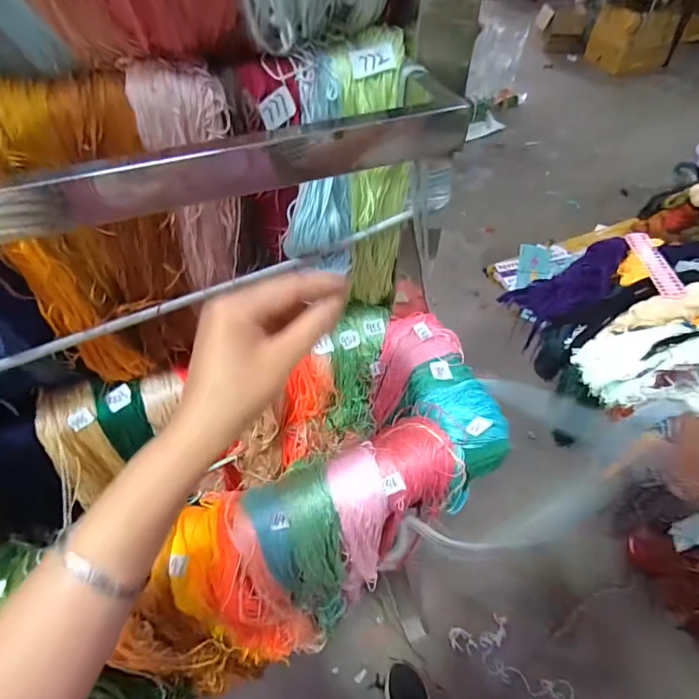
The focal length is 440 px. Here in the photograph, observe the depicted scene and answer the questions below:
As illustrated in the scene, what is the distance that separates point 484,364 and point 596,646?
1009 mm

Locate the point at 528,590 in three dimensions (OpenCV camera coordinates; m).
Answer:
(0.489, 0.660, 1.193)

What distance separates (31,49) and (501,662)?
1.424m

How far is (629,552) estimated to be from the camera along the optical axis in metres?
1.142

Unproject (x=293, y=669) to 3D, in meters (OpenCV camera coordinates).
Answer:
(-0.142, 0.816, 1.113)

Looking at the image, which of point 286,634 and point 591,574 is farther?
point 591,574

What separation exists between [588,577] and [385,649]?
57.4cm

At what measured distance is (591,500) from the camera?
1.188 metres

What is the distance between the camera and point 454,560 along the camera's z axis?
1218 mm

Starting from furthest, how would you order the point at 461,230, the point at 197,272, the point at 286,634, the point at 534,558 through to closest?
1. the point at 461,230
2. the point at 534,558
3. the point at 286,634
4. the point at 197,272

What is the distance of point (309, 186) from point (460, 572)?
1.191 m

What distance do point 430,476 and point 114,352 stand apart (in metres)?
0.344

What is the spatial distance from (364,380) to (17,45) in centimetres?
43.7

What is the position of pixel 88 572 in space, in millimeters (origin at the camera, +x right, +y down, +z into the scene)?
(-153, 131, 256)

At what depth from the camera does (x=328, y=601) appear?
66.8 cm

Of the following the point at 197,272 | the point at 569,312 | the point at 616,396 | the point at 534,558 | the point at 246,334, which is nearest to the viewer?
the point at 246,334

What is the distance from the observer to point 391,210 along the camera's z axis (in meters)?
0.420

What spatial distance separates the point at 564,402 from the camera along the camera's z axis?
110.1cm

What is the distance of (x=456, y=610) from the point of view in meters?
1.178

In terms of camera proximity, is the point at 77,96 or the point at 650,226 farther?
the point at 650,226

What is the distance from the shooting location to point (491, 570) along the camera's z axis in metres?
1.212

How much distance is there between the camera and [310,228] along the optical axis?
0.385 m

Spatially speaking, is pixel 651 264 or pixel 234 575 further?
pixel 651 264
